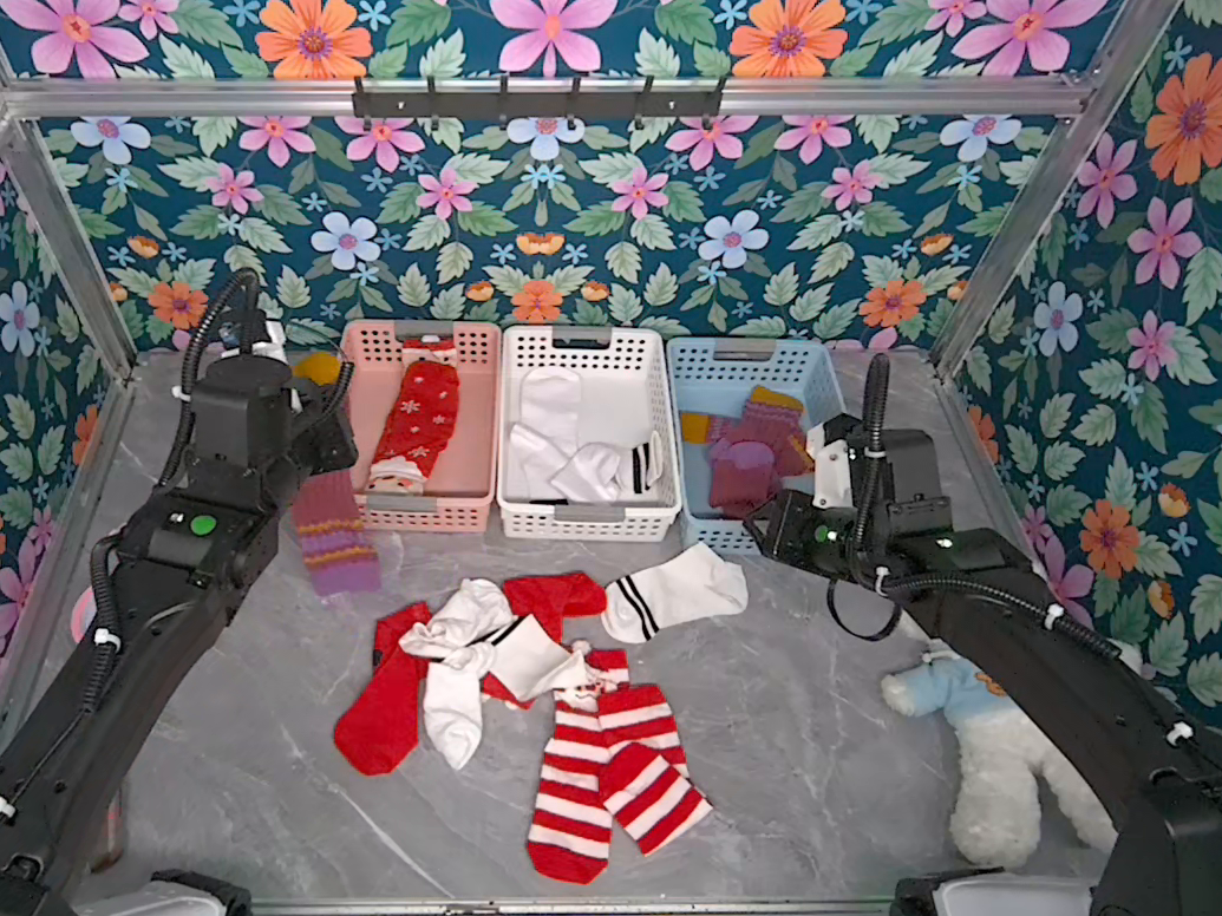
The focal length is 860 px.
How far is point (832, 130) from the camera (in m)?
0.999
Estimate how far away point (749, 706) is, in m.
0.911
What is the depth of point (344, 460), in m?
0.703
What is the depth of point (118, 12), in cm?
88.7
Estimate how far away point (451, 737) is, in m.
0.858
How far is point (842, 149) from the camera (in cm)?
101.9
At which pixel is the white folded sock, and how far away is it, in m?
(698, 583), 0.991 m
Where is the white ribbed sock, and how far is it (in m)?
(475, 638), 0.921 m
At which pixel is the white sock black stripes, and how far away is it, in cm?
(646, 458), 107.7 cm
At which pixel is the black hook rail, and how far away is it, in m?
(573, 103), 0.932 m
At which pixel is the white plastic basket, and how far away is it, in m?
(585, 451), 1.103 m
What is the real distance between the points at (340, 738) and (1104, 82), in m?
1.062
